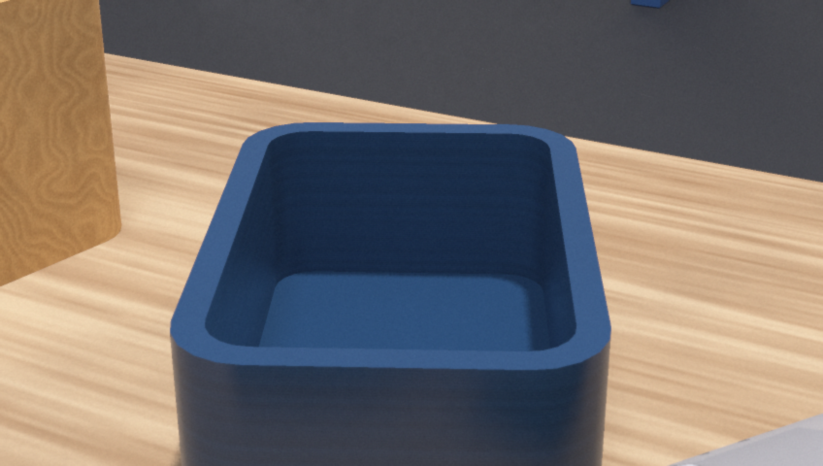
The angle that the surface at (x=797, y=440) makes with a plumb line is 67 deg.
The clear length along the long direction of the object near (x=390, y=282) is 90 mm.
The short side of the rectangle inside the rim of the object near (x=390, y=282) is 58 mm.
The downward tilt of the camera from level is 25 deg.
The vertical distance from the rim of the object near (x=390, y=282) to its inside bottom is 33 mm.
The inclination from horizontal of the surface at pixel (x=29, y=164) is 90 deg.
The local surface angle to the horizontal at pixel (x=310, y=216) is 90 deg.
